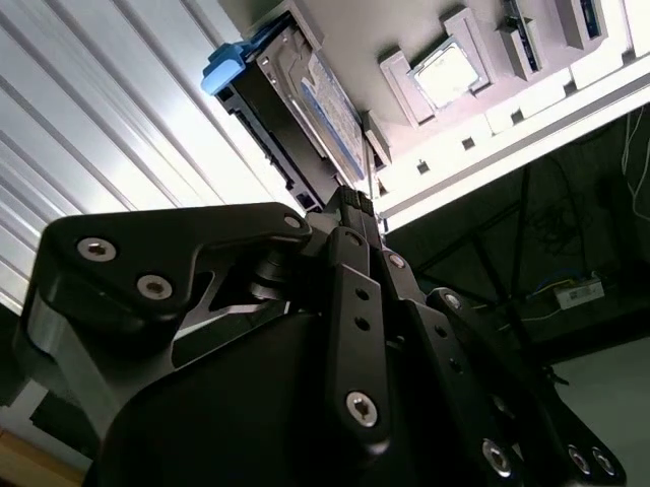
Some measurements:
Prompt: If I'm looking through this camera, how far away is the surface at (632,145)?
Response: 1.14 meters

Prompt: How far into the scene is the surface at (479,290), counting from the camera?
Response: 1.40 meters

Prompt: Compute the norm of the vector from the surface at (574,69) to the surface at (293,182).
Response: 0.24 meters

Prompt: Given the surface at (574,69) and the surface at (148,383), return the one closer to the camera.
Response: The surface at (148,383)

Prompt: I'm checking: the surface at (293,182) further than 0.09 meters from the camera?
Response: Yes

Prompt: I'd like the distance from the camera to the surface at (646,378).
Response: 1.43 meters

Prompt: Would the surface at (472,17) be more than 0.5 meters from the camera in this shot?
Response: No

